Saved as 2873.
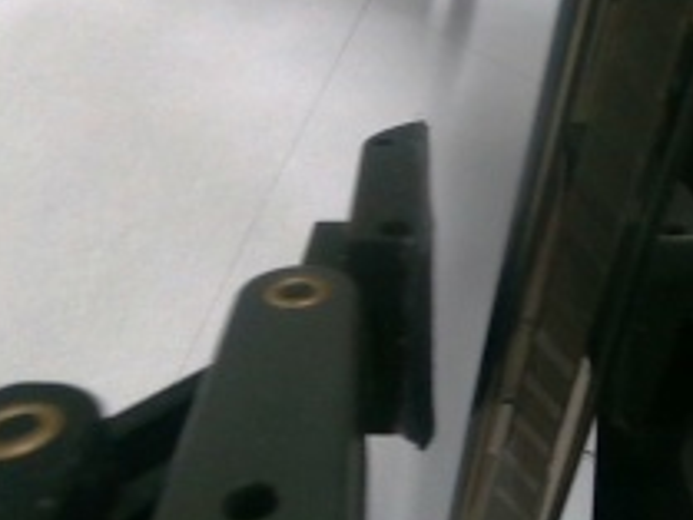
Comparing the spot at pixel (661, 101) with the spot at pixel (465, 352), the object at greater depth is the spot at pixel (465, 352).
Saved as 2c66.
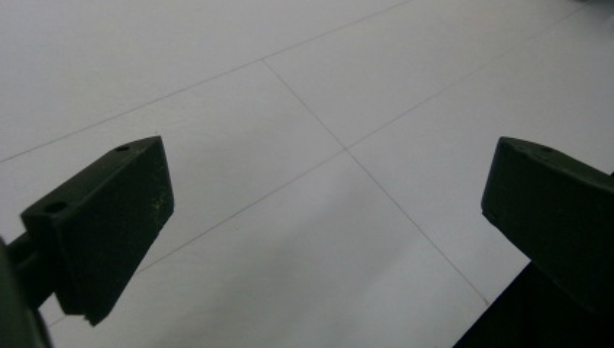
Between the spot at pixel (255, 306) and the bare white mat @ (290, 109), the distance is five inches.
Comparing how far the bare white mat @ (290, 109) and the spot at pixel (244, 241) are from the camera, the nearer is the spot at pixel (244, 241).
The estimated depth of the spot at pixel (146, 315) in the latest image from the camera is five inches.
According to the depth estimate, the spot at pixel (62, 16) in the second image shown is nine inches from the camera.
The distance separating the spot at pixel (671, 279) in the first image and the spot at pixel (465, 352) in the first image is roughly five inches.
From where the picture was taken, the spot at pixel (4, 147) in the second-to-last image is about seven inches away.
